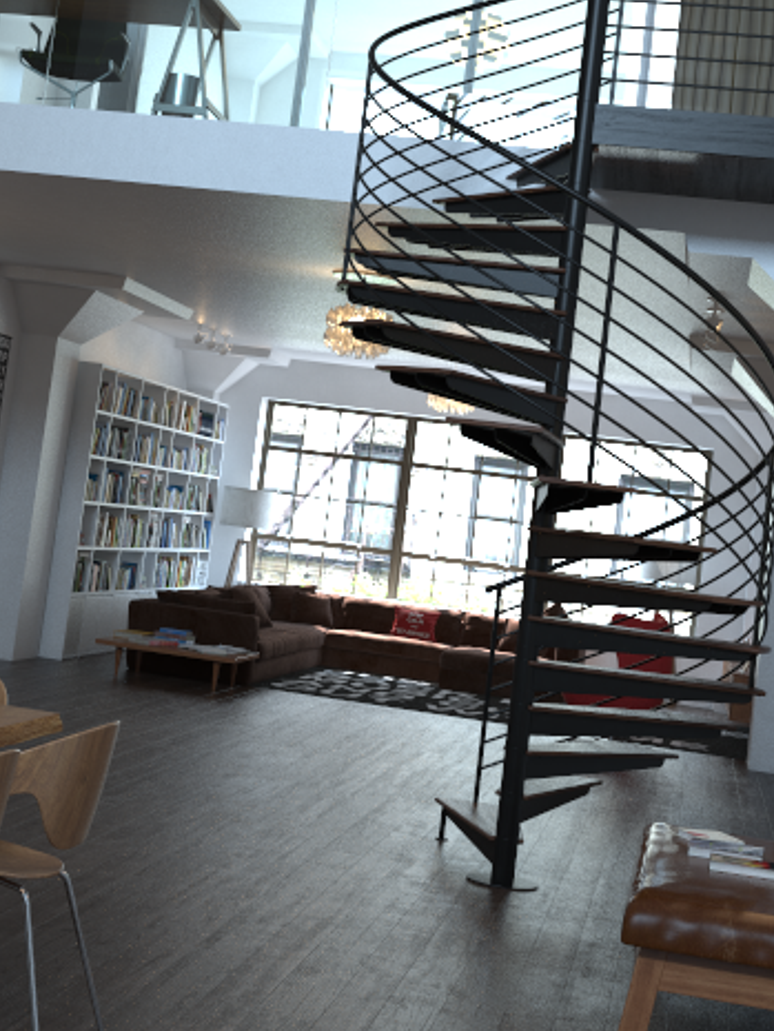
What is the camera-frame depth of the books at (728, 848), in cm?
667.5
